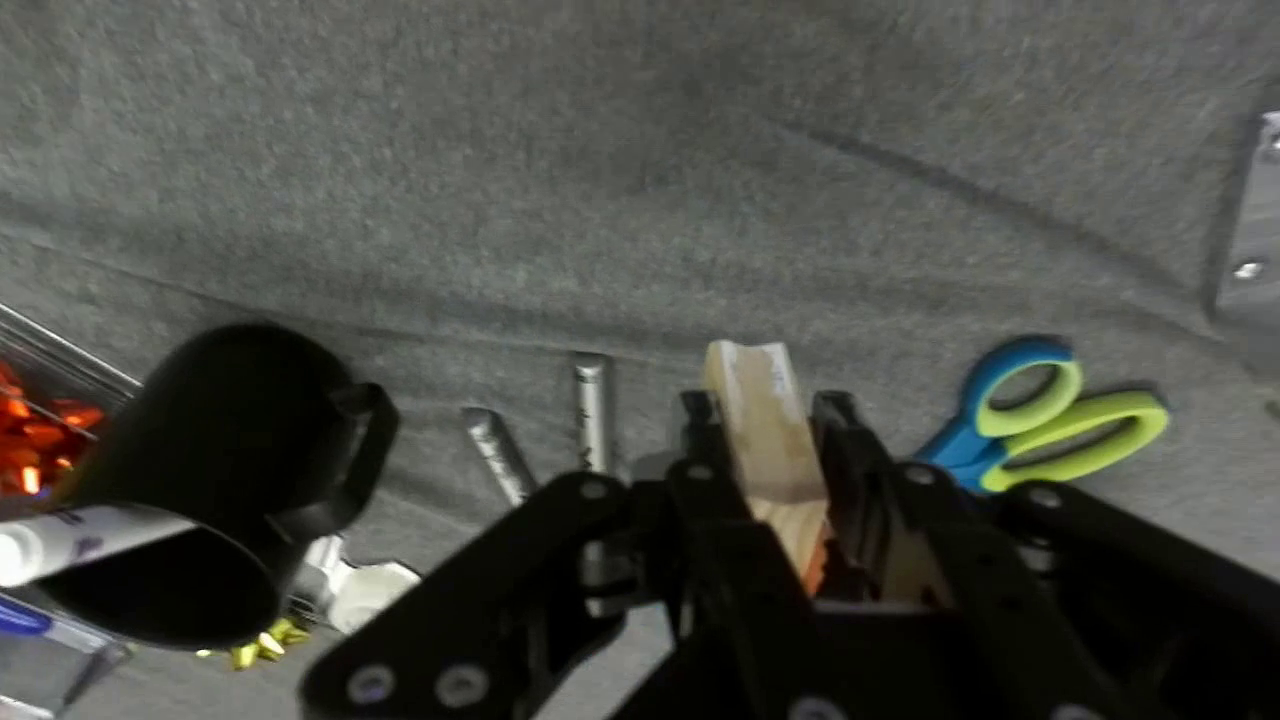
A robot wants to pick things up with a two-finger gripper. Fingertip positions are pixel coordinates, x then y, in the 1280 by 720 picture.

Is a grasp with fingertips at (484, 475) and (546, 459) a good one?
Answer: Yes

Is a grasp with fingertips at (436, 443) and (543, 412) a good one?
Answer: No

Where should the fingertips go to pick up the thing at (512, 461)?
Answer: [[469, 465], [545, 441]]

